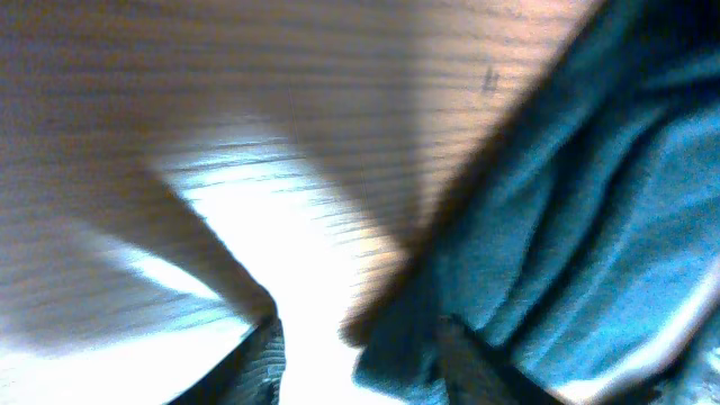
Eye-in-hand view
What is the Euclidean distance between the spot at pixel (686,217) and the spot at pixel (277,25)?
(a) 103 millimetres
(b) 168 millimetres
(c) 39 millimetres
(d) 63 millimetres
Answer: (b)
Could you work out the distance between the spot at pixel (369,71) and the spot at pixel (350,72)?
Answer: 4 millimetres
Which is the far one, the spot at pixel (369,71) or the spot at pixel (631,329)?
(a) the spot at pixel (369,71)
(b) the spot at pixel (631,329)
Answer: (b)
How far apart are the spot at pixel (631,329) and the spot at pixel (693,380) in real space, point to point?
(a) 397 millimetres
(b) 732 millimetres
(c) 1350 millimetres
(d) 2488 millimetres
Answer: (a)
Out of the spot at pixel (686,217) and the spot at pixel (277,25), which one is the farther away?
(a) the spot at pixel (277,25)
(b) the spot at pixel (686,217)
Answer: (b)
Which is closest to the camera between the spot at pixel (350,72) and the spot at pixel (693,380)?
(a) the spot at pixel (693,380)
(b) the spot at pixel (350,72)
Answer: (b)
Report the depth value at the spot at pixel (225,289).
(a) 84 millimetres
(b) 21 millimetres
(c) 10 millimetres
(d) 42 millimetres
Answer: (a)
